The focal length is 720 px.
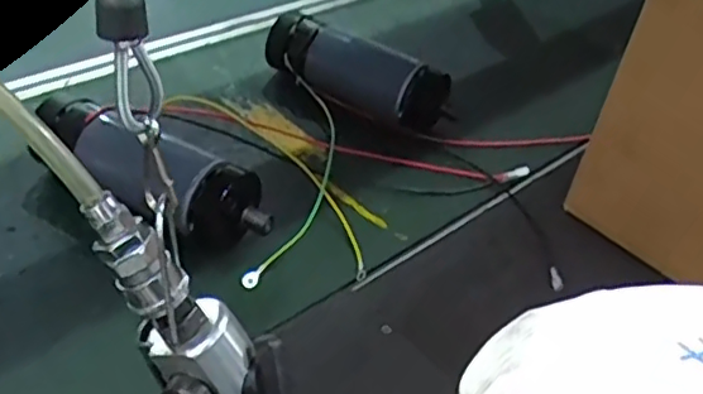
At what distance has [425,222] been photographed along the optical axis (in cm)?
67.8

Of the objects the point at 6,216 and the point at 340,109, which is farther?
the point at 340,109

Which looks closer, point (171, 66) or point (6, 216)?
point (6, 216)

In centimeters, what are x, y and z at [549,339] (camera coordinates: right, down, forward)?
(6.0, 4.3, 21.6)

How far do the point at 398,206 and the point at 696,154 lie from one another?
264mm

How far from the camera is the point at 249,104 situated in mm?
820

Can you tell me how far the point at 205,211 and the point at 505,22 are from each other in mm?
774

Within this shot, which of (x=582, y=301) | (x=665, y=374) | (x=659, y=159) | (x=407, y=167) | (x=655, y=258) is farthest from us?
(x=407, y=167)

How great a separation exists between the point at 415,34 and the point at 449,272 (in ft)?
1.812

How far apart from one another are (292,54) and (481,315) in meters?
0.397

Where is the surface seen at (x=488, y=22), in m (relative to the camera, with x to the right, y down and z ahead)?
(0.229, -0.293, 1.201)

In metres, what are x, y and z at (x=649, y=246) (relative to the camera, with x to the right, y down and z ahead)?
(0.271, 0.045, 0.653)

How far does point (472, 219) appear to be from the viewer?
0.701 meters

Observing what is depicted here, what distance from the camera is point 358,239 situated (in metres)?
0.646

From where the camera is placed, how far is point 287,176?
2.211 feet

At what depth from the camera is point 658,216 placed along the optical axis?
2.045ft

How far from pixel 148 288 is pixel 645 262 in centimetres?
52.9

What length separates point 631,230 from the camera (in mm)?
659

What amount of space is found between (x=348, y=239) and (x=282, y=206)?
6.6cm

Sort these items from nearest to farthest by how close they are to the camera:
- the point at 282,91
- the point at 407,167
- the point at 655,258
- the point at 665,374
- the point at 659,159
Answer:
1. the point at 665,374
2. the point at 659,159
3. the point at 655,258
4. the point at 407,167
5. the point at 282,91

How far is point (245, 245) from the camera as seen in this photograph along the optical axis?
61.0 centimetres

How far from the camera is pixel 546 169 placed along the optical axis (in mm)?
734

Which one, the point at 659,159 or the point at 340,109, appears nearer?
the point at 659,159
